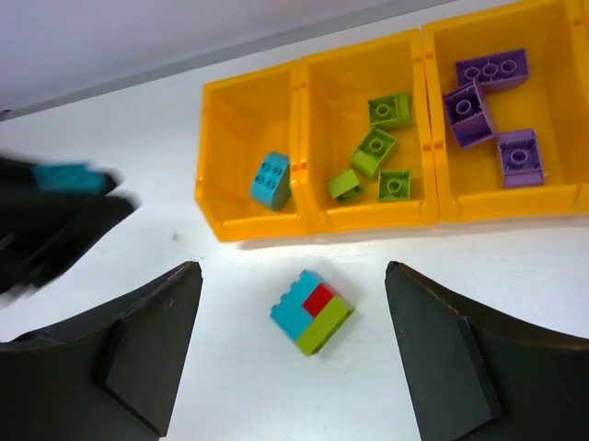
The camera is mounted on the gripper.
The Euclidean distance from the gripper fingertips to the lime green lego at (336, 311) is 21.7 centimetres.
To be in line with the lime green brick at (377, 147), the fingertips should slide 9.1 centimetres to the right.
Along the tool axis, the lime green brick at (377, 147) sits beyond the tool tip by 23.1 centimetres.
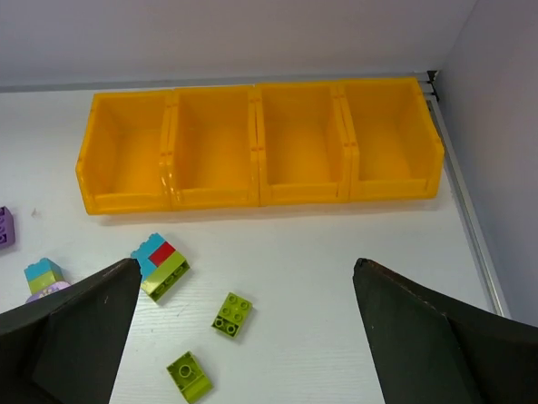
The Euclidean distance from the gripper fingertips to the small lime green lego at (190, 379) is 30.5 centimetres.
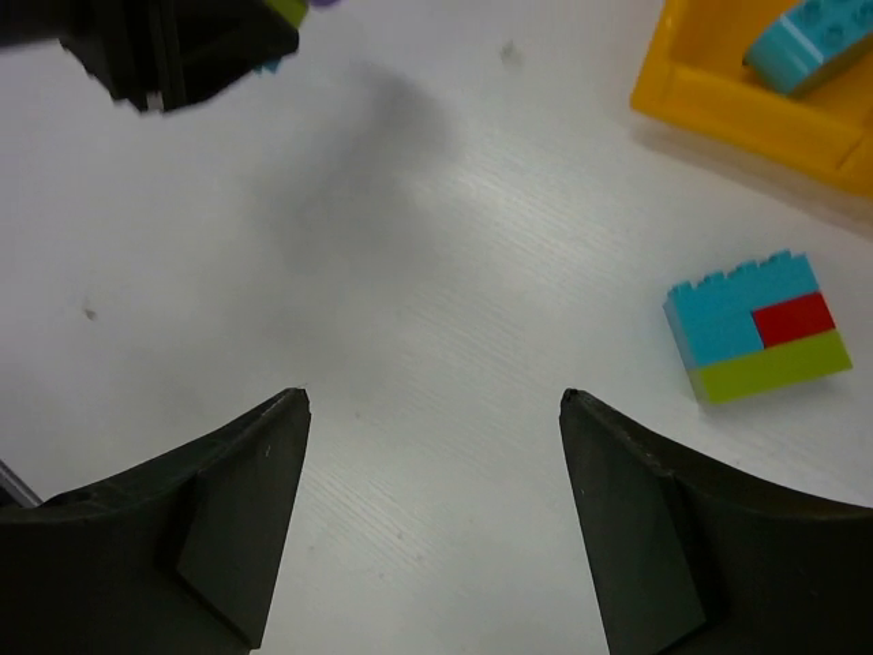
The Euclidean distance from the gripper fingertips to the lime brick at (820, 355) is 20.4 centimetres.
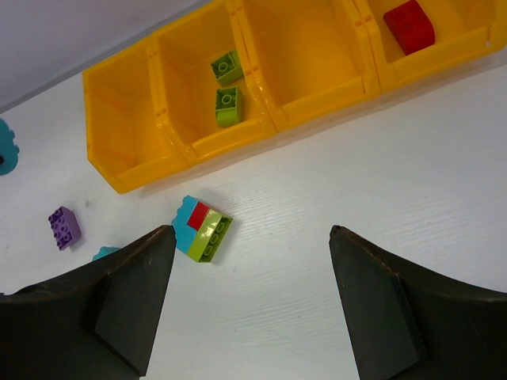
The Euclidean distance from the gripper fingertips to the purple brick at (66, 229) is 42.7 centimetres.
